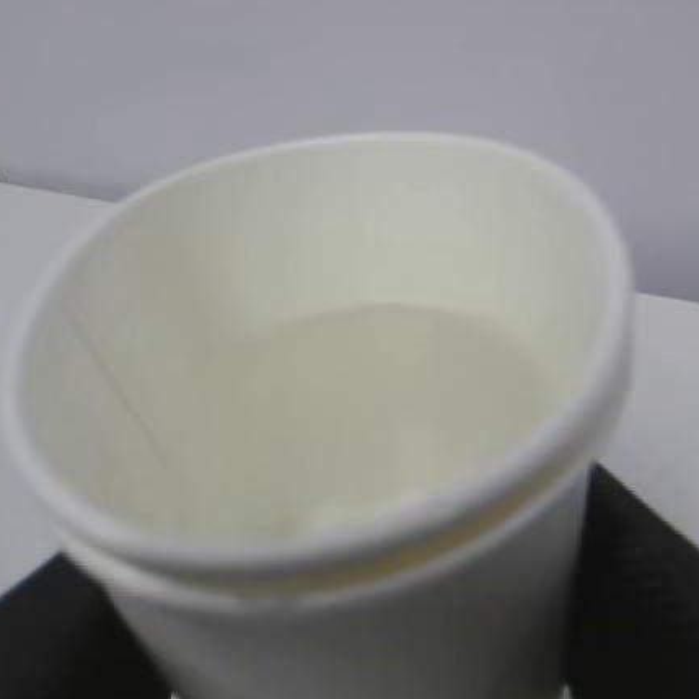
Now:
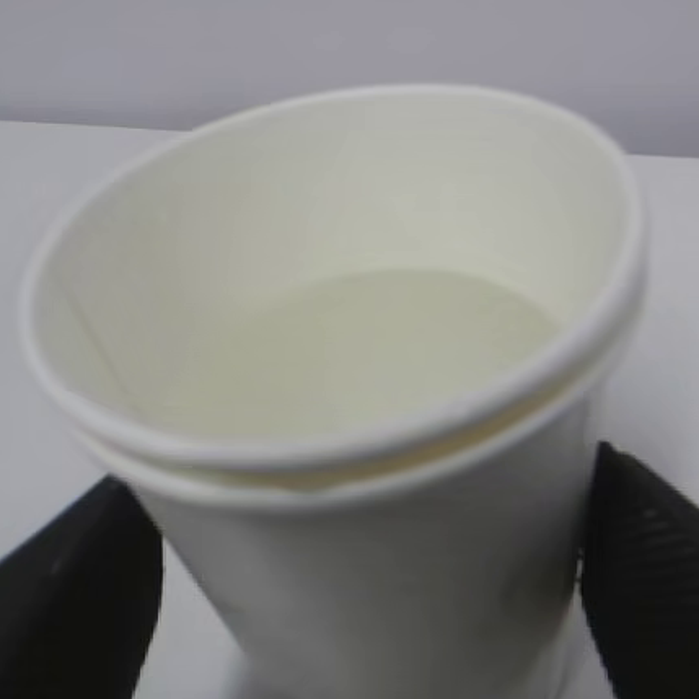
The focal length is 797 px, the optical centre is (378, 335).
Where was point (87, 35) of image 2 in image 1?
[147, 120]
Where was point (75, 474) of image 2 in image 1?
hidden
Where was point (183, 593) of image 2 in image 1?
out of view
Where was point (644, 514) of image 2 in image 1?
on the gripper
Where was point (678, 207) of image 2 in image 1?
out of view
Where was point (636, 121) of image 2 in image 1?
out of view
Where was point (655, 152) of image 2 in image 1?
out of view
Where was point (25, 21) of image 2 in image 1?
[87, 101]
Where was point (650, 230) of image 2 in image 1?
out of view
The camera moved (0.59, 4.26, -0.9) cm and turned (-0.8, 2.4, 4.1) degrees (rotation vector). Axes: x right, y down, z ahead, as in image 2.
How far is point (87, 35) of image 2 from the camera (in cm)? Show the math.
Match in image 1: (147, 120)
Lens distortion: small
Without the rotation = (147, 120) rotated by (0.8, -2.4, -4.1) degrees = (94, 124)
Shift in y = 124 − 35 = 89 px
Pixels from centre = 124 − 335 = -211 px
Depth = (focal length × move down − pixels from centre × move ahead) / shift = (797 × 4.26 − (-211) × (-0.9)) / 89 = (3395.22 − 189.9) / 89 = 3205.32 / 89 = 36.0 cm
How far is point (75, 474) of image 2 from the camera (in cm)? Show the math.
Match in image 1: hidden, so can't triangulate
Estimated depth ≈ 19.6 cm
